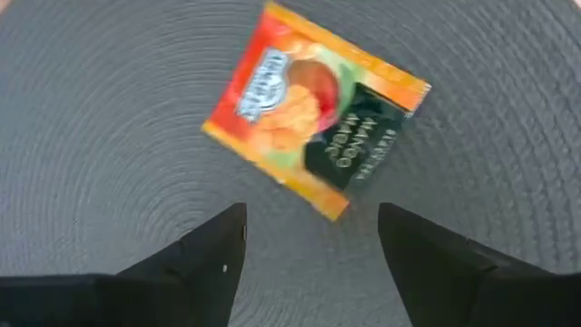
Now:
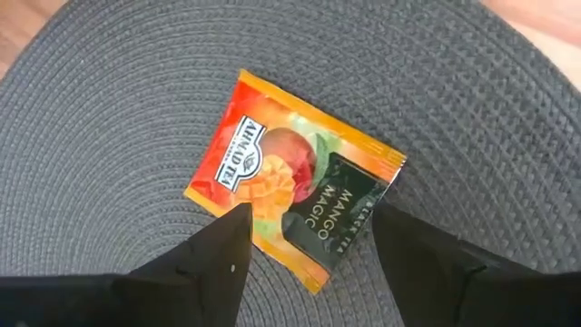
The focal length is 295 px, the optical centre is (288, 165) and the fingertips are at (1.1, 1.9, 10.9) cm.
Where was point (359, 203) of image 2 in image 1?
[381, 131]
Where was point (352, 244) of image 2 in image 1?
[372, 173]
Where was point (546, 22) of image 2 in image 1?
out of view
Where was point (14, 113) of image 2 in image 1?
[14, 48]
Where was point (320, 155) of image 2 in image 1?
[343, 85]
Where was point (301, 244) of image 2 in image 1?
[322, 173]
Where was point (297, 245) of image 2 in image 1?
[318, 174]
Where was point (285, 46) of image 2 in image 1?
out of view
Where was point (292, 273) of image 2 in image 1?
[312, 204]
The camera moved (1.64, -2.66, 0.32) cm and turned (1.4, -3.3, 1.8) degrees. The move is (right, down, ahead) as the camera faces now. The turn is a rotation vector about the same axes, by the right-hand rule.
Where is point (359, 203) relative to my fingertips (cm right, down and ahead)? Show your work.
In image 1: (381, 131)
Lens distortion: small
Without the rotation = (381, 131) rotated by (-1.4, 3.3, -1.8) degrees = (399, 134)
Parallax in y = 134 - 203 = -69 px
Pixels from centre = 134 - 165 = -31 px
Depth = (focal length * move down - pixels from centre * move ahead) / parallax = (295 * (-2.66) - (-31) * 0.32) / (-69) = (-784.7 - (-9.92)) / (-69) = -774.78 / (-69) = 11.2 cm
Right of the camera = (x - centre x) * depth / focal length = (359 - 288) * 11.2 / 295 = 2.7 cm
Down from the camera = (y - centre y) * depth / focal length = (203 - 165) * 11.2 / 295 = 1.4 cm
Offset = (right, down, depth) - fingertips = (2.7, 1.4, 11.2) - (1.1, 1.9, 10.9) = (1.6, -0.5, 0.3) cm
If I closed now, would that point be between the fingertips? yes
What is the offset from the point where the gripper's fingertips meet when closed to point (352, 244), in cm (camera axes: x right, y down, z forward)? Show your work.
In image 1: (372, 173)
Lens distortion: small
Without the rotation = (372, 173) rotated by (-1.4, 3.3, -1.8) degrees = (391, 177)
Parallax in y = 177 - 244 = -67 px
Pixels from centre = 177 - 165 = 12 px
Depth = (focal length * move down - pixels from centre * move ahead) / parallax = (295 * (-2.66) - 12 * 0.32) / (-67) = (-784.7 - 3.84) / (-67) = -788.54 / (-67) = 11.8 cm
Right of the camera = (x - centre x) * depth / focal length = (352 - 288) * 11.8 / 295 = 2.6 cm
Down from the camera = (y - centre y) * depth / focal length = (244 - 165) * 11.8 / 295 = 3.2 cm
Offset = (right, down, depth) - fingertips = (2.6, 3.2, 11.8) - (1.1, 1.9, 10.9) = (1.5, 1.3, 0.9) cm
If I closed now, would that point be between the fingertips? maybe
